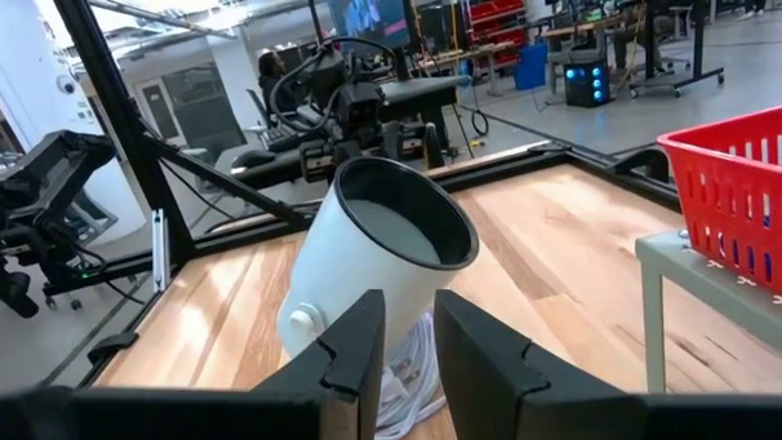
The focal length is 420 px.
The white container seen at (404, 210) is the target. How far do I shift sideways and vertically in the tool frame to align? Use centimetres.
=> right by 1.7 cm, then down by 4.5 cm
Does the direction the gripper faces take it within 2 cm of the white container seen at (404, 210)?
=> no
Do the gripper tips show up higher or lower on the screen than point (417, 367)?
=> higher
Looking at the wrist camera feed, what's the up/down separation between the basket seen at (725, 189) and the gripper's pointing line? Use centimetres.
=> up by 1.5 cm
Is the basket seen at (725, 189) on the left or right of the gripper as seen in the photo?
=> right
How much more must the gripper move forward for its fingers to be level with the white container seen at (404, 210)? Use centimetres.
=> 22.5 cm
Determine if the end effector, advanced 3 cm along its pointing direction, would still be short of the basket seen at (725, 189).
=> yes
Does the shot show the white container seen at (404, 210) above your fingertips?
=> yes
